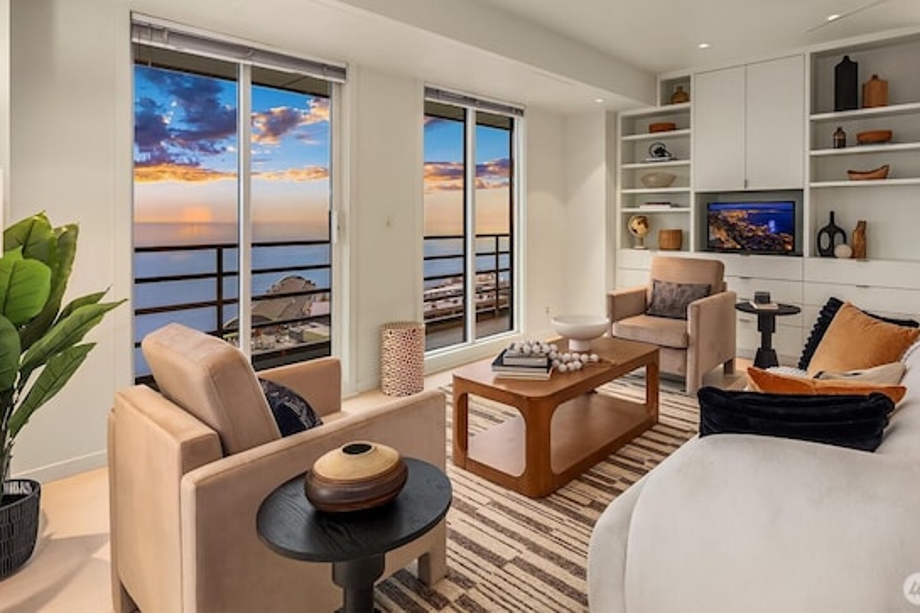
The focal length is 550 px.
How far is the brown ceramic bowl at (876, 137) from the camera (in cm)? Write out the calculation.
Edge pixels: (856, 138), (892, 136)
Actual size ≈ 29.6 cm
Size in pixels = √((892 − 856)² + (138 − 136)²) = 36 px
Depth = focal length × actual size ÷ size in pixels = 550 × 29.6 ÷ 36 = 452.2 cm
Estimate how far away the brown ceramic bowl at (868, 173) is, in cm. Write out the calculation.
Edge pixels: (848, 176), (889, 171)
Actual size ≈ 33.7 cm
Size in pixels = √((889 − 848)² + (176 − 171)²) = 41 px
Depth = focal length × actual size ÷ size in pixels = 550 × 33.7 ÷ 41 = 452.1 cm
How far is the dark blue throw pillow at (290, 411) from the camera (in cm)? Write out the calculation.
Edge pixels: (262, 378), (287, 437)
Actual size ≈ 20.2 cm
Size in pixels = √((287 − 262)² + (437 − 378)²) = 64 px
Depth = focal length × actual size ÷ size in pixels = 550 × 20.2 ÷ 64 = 173.6 cm
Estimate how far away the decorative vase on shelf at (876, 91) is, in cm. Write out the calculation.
Edge pixels: (874, 73), (874, 108)
Actual size ≈ 27.6 cm
Size in pixels = 108 − 73 = 35 px
Depth = focal length × actual size ÷ size in pixels = 550 × 27.6 ÷ 35 = 433.7 cm
